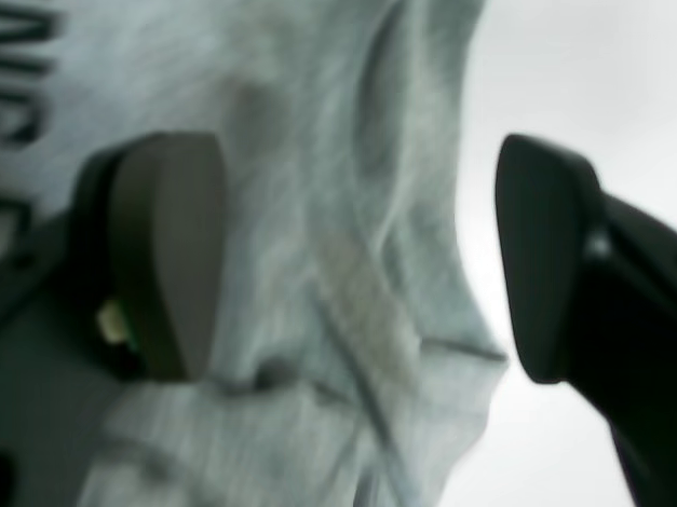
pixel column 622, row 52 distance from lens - 23 cm
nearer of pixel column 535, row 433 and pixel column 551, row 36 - pixel column 551, row 36
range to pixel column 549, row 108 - 23 cm
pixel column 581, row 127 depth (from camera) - 23 cm
